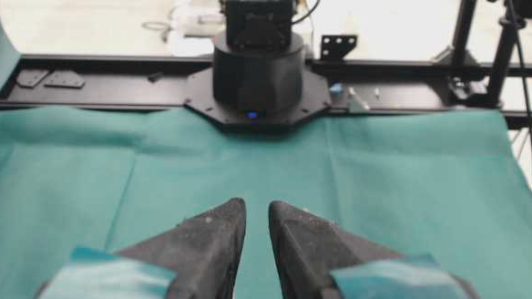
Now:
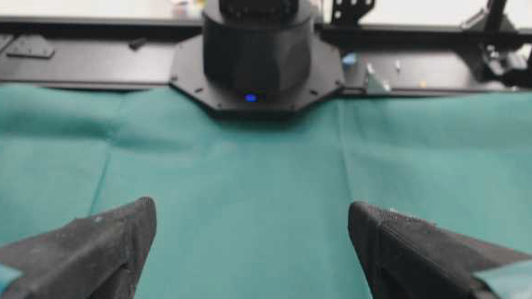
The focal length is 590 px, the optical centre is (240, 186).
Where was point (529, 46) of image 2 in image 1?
[488, 77]
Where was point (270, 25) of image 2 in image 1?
[268, 54]
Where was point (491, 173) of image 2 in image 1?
[453, 172]
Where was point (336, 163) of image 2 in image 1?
[324, 165]
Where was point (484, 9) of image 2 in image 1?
[450, 46]
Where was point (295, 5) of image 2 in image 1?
[288, 38]
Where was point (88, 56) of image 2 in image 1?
[114, 86]
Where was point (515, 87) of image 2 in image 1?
[476, 108]
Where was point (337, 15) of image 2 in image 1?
[325, 52]
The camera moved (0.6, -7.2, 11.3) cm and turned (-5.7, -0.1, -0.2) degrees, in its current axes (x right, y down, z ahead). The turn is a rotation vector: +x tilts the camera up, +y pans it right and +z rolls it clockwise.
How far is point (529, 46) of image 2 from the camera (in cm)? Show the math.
Same point in image 1: (488, 77)
Lens distortion: small
Corrected for the turn = (488, 77) rotated by (5.7, 0.1, 0.2) degrees = (496, 16)
Parallax in x = 496 - 529 = -33 px
Pixels from centre = 496 - 240 = 256 px
Depth = (focal length · move right - pixels from centre · move ahead) / parallax = (590 · 0.6 - 256 · 11.3) / (-33) = (354 - 2892.8) / (-33) = -2538.8 / (-33) = 76.9 cm
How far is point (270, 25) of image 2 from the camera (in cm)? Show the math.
Same point in image 1: (268, 54)
Lens distortion: small
Corrected for the turn = (268, 54) rotated by (5.7, 0.1, 0.2) degrees = (270, -9)
Parallax in y = -9 - 25 = -34 px
Pixels from centre = -9 - 186 = -195 px
Depth = (focal length · move down - pixels from centre · move ahead) / parallax = (590 · (-7.2) - (-195) · 11.3) / (-34) = (-4248 - (-2203.5)) / (-34) = -2044.5 / (-34) = 60.1 cm
